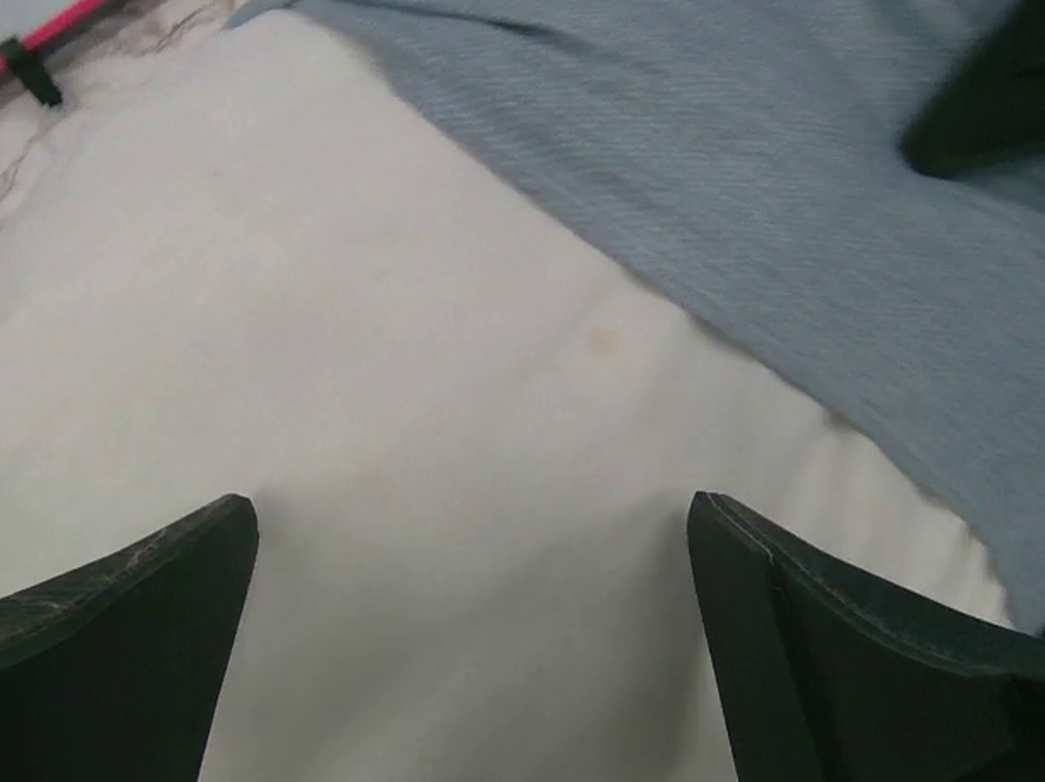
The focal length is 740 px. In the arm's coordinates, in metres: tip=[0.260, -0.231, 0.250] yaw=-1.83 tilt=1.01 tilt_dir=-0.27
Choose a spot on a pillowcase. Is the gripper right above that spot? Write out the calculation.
Pillowcase: at (841, 222)
Where the gripper would land: (476, 510)
Error right in the image ≈ 0.091 m
Error up in the image ≈ 0.074 m
Image right, in the arm's axes = (cos(yaw), sin(yaw)) = (cos(-1.83), sin(-1.83)) = (-0.256, -0.967)
Image up, in the arm's axes = (-sin(yaw), cos(yaw)) = (0.967, -0.256)
Move = error right · image right + error up · image up = 0.091 · (-0.256, -0.967) + 0.074 · (0.967, -0.256) = (0.048, -0.107) m
Goal = tip + move = (0.260, -0.231) + (0.048, -0.107) = (0.308, -0.338) m
Length of the move = √(0.048² + (-0.107)²) = 0.117 m
Lined up (within 0.02 m)? 0.117 ≥ 0.02, so no
